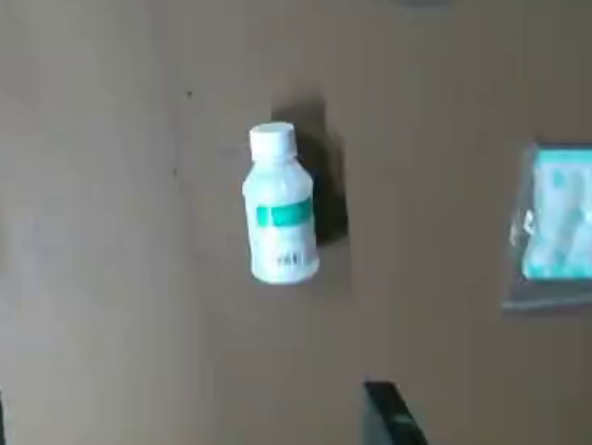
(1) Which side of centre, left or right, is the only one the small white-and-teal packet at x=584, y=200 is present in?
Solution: right
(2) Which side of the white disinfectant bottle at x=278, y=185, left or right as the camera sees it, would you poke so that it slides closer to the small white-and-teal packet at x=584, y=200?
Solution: left
